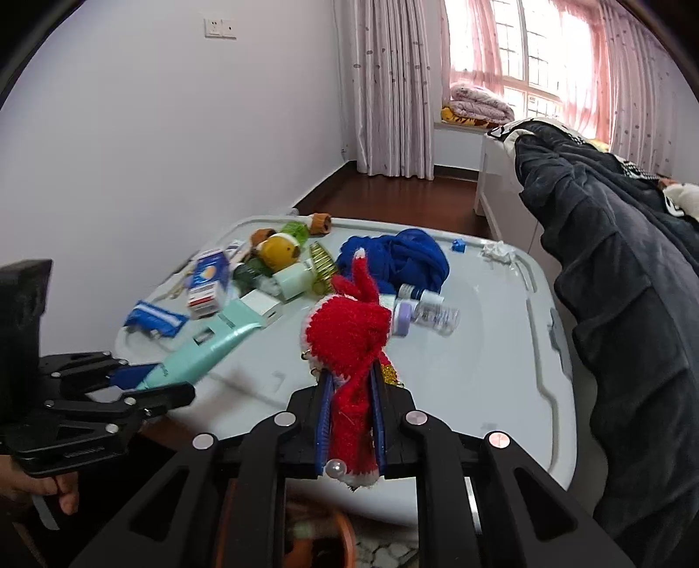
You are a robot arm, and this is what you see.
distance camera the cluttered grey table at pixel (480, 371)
26.5 cm or so.
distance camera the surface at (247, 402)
25.6 cm or so.
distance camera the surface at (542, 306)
31.7 cm or so.
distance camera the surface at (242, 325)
17.7 cm or so.
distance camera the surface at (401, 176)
189.3 cm or so.
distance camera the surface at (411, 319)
33.1 cm or so.
